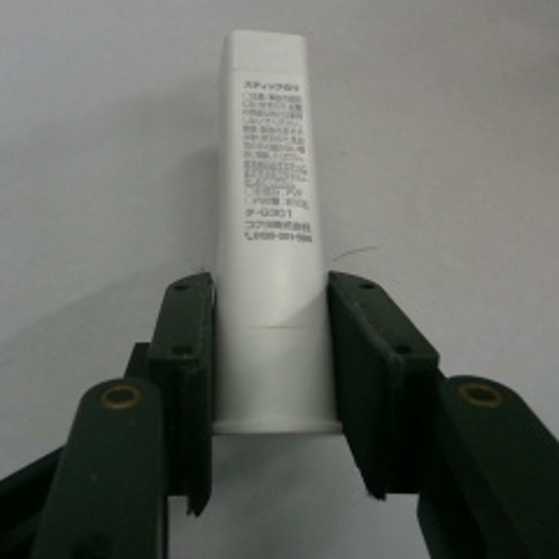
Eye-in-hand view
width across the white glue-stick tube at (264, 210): 0.7 in.
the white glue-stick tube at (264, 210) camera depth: 3.4 in.
